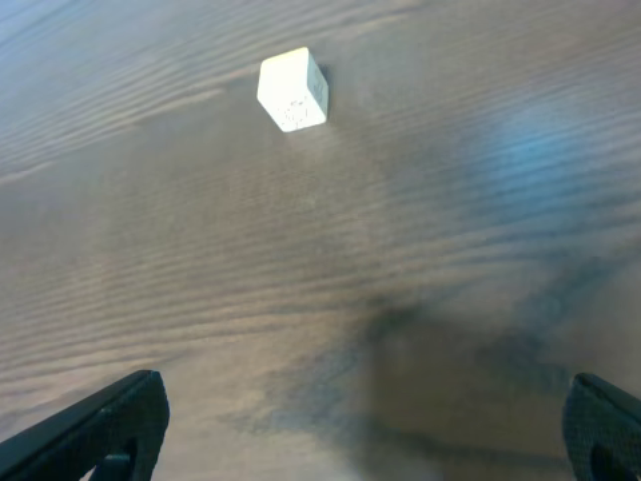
For the block at pixel (294, 86), the width is 4cm.
The camera is separated from the block at pixel (294, 86) by 23cm.
